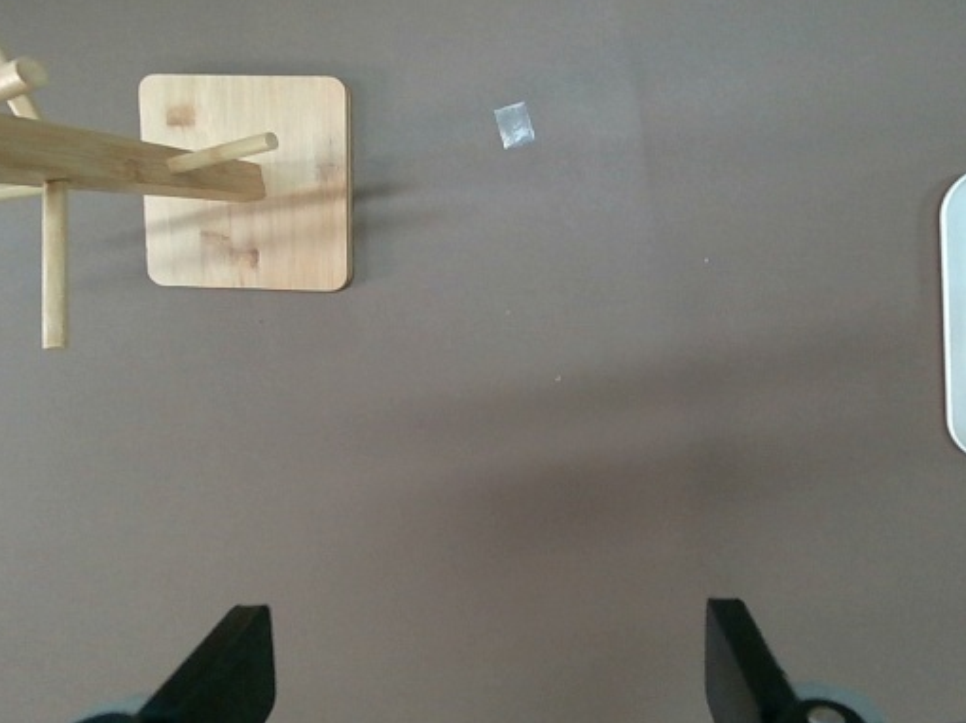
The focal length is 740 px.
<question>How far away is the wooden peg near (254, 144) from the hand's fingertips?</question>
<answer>32.7 centimetres</answer>
